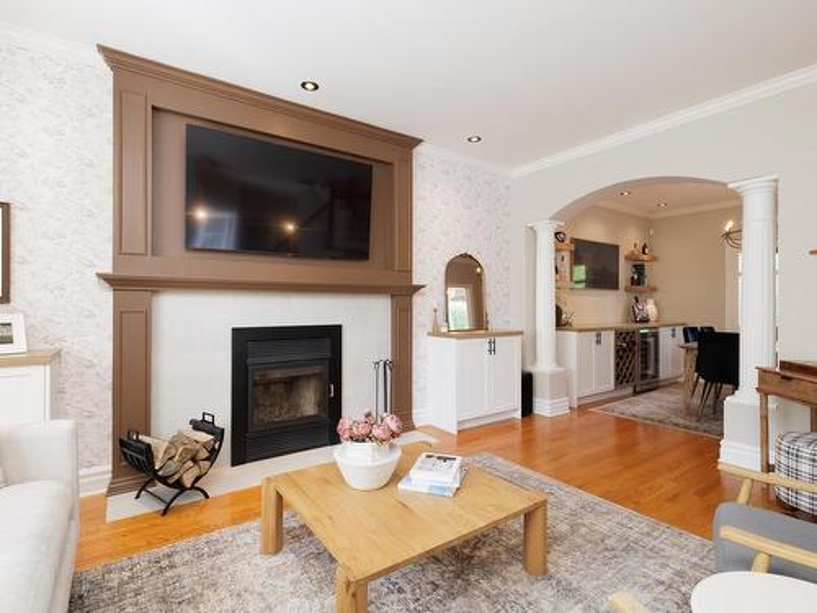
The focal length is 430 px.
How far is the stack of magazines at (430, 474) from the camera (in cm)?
184.6
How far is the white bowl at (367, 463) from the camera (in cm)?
180.9
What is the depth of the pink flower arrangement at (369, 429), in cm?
184.3
